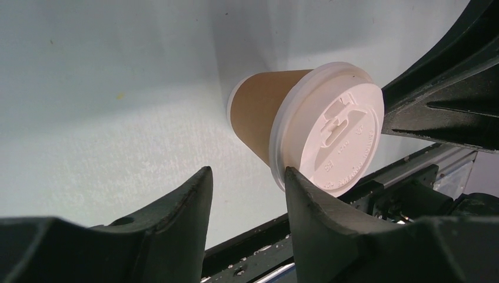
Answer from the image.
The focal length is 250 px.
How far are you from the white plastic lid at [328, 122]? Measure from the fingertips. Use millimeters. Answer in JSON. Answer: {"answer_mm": 53}
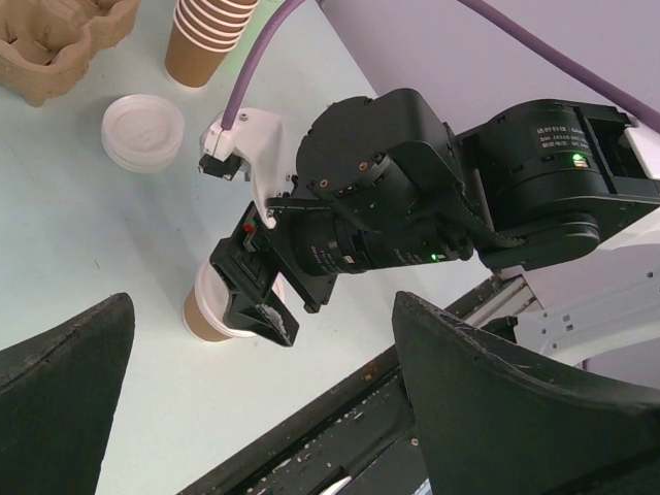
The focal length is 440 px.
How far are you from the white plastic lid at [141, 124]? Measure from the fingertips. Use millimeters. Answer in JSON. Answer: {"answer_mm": 440}
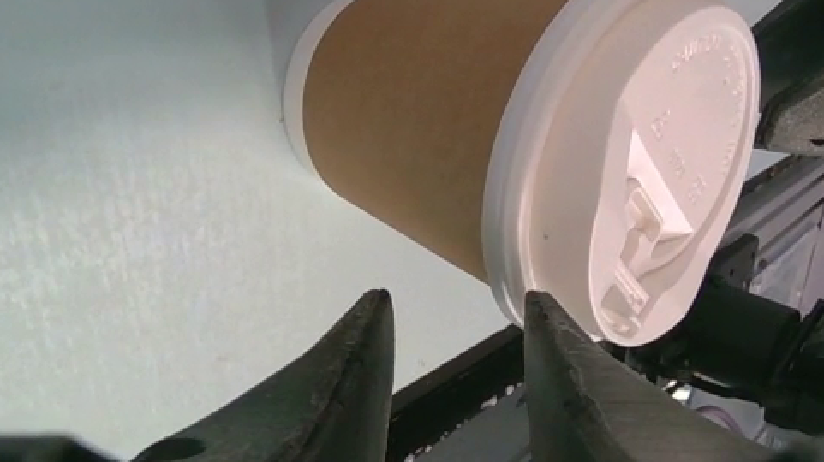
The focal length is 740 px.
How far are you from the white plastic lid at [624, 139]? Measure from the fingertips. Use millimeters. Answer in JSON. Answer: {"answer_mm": 47}
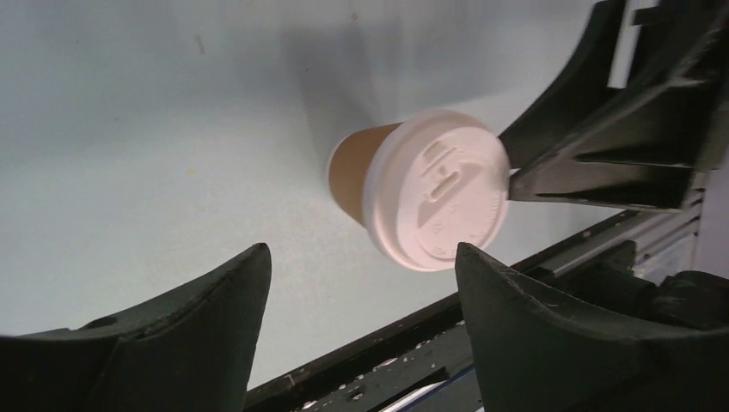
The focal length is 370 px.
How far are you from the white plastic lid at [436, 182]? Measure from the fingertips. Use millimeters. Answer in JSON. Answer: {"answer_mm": 59}
